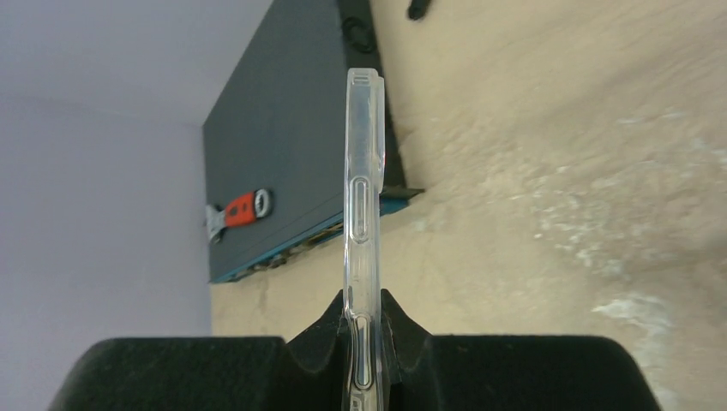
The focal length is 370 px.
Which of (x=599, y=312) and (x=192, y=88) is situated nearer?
(x=599, y=312)

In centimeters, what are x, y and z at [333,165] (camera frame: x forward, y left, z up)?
(32.1, 3.2, 3.9)

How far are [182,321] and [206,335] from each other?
0.184ft

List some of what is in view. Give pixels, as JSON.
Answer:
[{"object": "clear phone case", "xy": [361, 196]}]

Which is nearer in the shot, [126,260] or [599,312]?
[599,312]

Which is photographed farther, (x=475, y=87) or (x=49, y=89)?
(x=49, y=89)

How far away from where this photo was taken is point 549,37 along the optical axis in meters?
0.22

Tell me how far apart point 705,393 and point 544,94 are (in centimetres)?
16.5

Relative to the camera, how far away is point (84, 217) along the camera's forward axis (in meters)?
0.69

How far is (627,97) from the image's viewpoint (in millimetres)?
185

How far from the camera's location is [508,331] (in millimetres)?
233

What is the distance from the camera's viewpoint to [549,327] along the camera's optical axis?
0.698 feet

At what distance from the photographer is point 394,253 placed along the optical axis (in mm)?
321

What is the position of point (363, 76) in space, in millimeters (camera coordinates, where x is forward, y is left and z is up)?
(128, 3, 46)

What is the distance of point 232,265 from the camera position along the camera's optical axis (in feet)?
1.72

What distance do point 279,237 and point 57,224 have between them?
53.1cm

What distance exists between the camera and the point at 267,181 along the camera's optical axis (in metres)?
0.43

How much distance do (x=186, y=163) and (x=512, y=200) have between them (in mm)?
770
